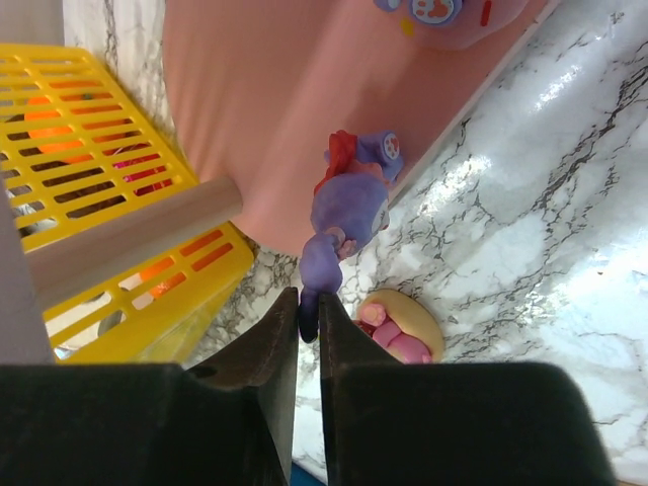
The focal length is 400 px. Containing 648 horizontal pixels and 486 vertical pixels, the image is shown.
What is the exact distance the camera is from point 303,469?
1.607 ft

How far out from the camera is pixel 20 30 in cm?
36.4

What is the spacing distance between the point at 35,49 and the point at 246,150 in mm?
228

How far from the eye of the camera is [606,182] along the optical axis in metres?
0.160

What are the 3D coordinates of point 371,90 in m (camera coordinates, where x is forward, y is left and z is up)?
(0.176, -0.020, 0.069)

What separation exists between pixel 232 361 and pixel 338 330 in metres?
0.030

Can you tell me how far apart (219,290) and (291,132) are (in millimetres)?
143

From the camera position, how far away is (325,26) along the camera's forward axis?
0.579ft

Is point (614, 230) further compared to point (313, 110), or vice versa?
point (313, 110)

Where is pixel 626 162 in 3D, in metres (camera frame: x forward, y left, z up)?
(0.154, -0.117, 0.032)

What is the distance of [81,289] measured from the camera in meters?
0.198

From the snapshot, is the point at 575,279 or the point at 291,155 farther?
the point at 291,155

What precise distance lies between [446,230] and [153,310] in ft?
0.626

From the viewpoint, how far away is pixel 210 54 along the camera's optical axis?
229 millimetres

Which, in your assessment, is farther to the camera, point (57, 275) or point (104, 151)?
point (104, 151)

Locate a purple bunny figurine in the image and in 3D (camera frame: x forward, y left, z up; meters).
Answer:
(349,213), at (0.145, -0.008, 0.012)

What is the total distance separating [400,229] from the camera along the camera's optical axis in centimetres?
23.6

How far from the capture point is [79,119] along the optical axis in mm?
306
